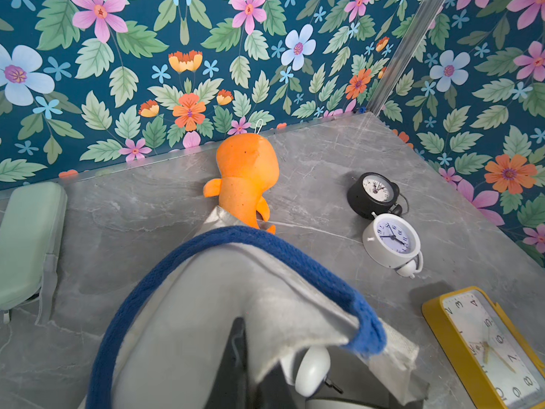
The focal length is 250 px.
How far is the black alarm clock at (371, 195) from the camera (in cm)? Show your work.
True size ≈ 10.2 cm
Edge pixels: (347, 199), (399, 191)
Size in pixels = √((399 - 347)² + (199 - 191)²) = 53 px
Distance = focal length × true size / size in pixels = 250 × 10.2 / 53 = 48.1 cm
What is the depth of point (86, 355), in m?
0.316
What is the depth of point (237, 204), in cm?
41.2
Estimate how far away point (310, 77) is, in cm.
59.3
